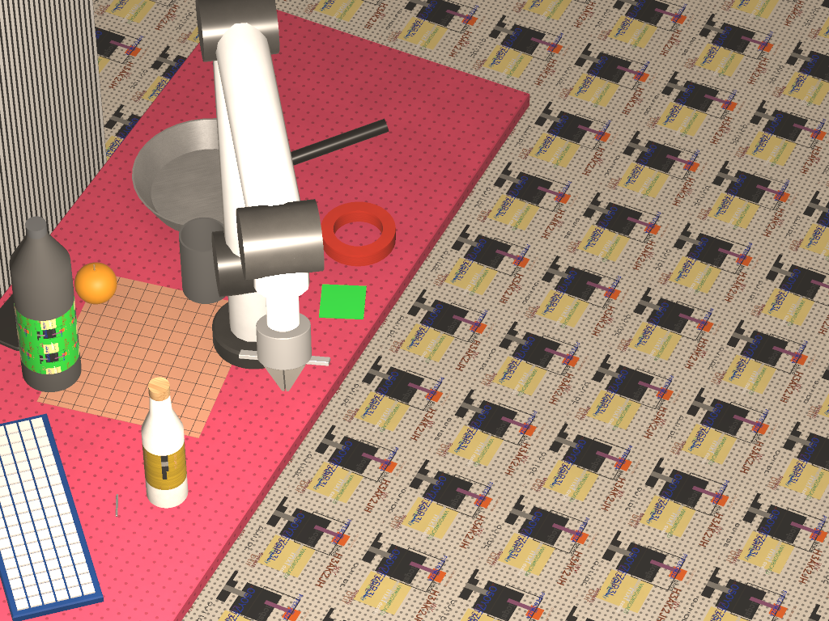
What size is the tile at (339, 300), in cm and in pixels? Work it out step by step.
Real size: about 6.6 cm
Edge pixels: (320, 300), (364, 302)
Apparent size = sqrt((364 - 320)^2 + (302 - 300)^2) = 44 px
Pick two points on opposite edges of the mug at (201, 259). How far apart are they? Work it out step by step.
Real size: about 13.0 cm
Edge pixels: (201, 217), (202, 303)
Apparent size = sqrt((202 - 201)^2 + (303 - 217)^2) = 86 px
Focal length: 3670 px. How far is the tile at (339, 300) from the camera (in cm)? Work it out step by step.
Depth = focal length * real size / apparent size = 3670 * 6.6 / 44 = 550.5 cm
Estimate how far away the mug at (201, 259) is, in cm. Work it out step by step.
Depth = focal length * real size / apparent size = 3670 * 13.0 / 86 = 554.8 cm
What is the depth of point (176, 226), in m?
5.610
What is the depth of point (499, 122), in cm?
579.8
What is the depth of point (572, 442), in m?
6.409
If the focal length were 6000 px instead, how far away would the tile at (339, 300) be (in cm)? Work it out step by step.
Depth = focal length * real size / apparent size = 6000 * 6.6 / 44 = 900.0 cm
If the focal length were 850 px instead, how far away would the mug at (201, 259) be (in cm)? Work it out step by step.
Depth = focal length * real size / apparent size = 850 * 13.0 / 86 = 128.5 cm
